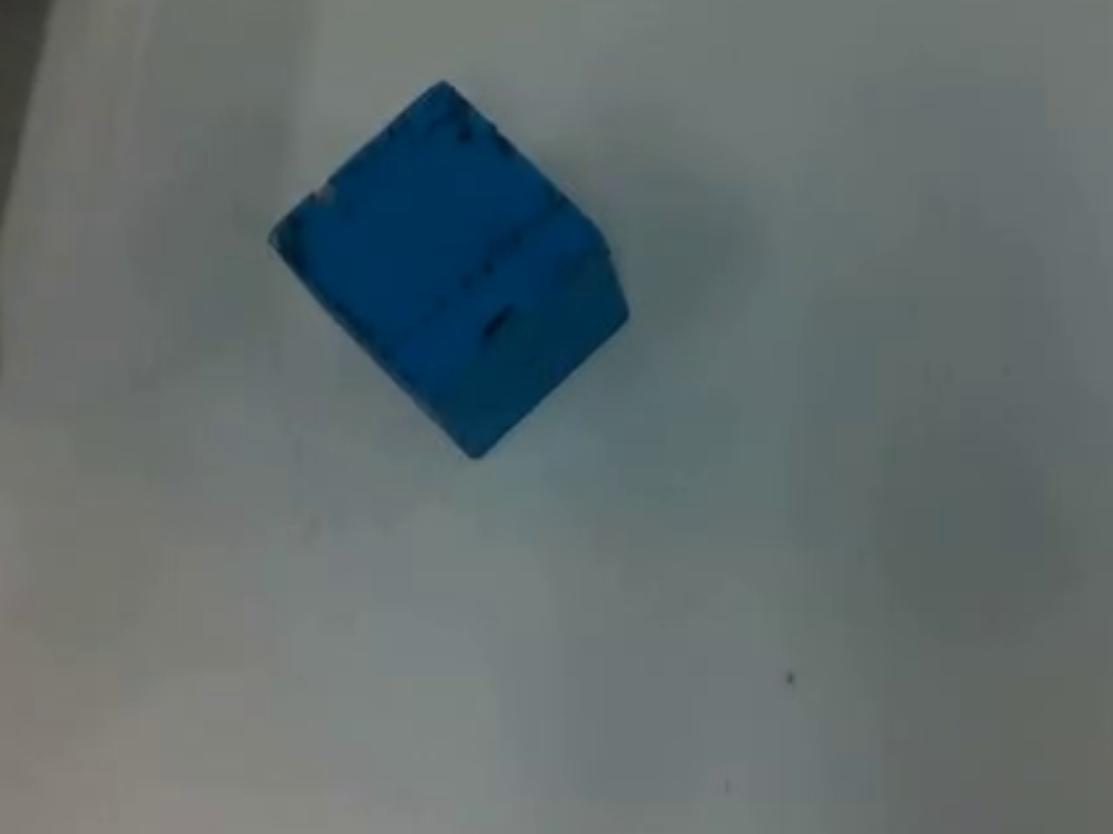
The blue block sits 13in from the camera.
